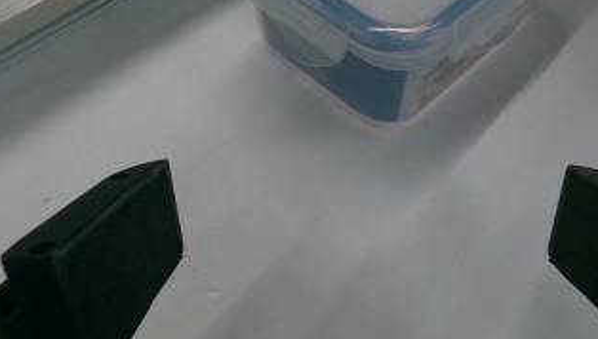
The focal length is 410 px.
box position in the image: <391, 19>
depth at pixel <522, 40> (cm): 18
